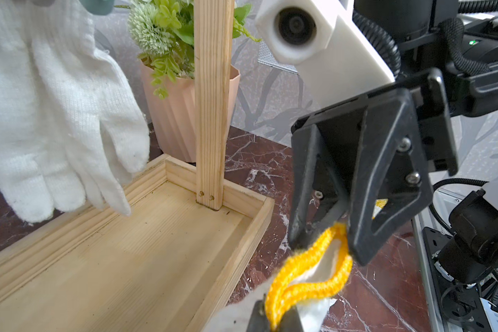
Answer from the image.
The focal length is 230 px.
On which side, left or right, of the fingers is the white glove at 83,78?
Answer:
left
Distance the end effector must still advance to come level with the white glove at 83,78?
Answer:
13.0 cm
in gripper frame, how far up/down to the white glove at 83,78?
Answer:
up: 7.2 cm
